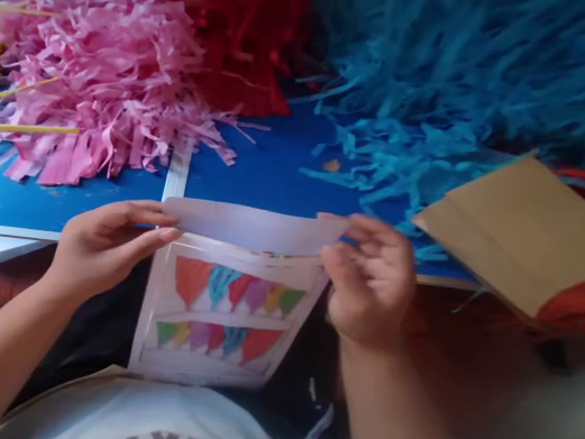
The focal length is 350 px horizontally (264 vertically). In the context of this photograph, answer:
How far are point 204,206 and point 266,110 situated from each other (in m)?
0.229

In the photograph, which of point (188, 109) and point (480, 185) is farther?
point (480, 185)

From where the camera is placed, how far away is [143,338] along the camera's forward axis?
0.326m

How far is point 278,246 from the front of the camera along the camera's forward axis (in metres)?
0.305

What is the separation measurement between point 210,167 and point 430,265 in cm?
27.1

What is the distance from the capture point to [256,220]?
29.0 cm

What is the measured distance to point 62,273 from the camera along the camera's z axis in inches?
9.26

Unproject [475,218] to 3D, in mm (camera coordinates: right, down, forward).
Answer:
(189, -3, 462)

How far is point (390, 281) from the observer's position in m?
0.305

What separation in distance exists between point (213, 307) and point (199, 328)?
4.0cm

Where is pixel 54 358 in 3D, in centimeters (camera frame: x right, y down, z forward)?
(-25.1, 20.2, 33.7)

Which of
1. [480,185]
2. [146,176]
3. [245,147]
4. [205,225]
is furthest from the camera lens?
[480,185]

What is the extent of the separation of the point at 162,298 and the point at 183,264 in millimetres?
54

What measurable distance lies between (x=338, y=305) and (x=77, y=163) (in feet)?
1.003

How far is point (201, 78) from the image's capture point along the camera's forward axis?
0.409 metres

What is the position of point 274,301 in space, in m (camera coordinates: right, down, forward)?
(-0.017, 0.091, 0.312)

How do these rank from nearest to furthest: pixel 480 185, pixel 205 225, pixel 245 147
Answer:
1. pixel 205 225
2. pixel 245 147
3. pixel 480 185

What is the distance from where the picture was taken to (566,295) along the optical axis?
488 mm

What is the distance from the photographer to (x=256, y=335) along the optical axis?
0.337 metres

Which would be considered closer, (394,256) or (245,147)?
(394,256)

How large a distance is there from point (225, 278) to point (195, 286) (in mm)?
30

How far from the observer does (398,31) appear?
0.451m

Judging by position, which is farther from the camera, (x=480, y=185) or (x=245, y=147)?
(x=480, y=185)
